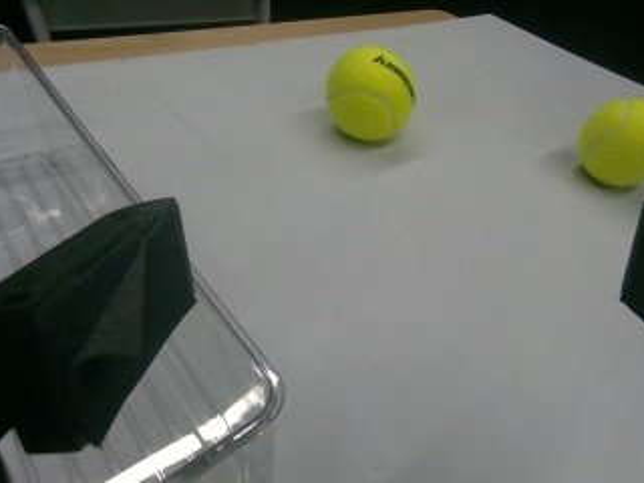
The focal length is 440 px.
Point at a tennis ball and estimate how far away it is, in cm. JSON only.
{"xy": [369, 79], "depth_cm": 29.4}
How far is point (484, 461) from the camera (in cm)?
17.2
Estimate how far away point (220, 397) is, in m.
0.17
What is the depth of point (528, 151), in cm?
37.0
